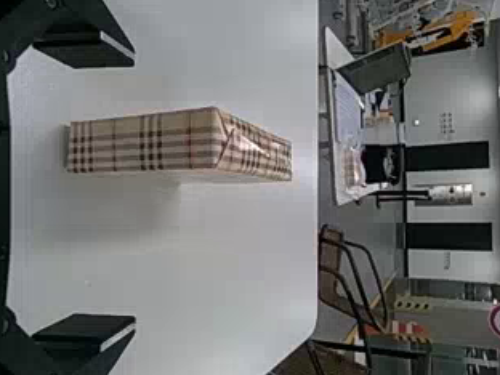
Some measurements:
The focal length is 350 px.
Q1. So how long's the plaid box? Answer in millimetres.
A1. 139

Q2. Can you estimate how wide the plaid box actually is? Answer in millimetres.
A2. 30

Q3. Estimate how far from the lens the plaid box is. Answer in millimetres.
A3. 184

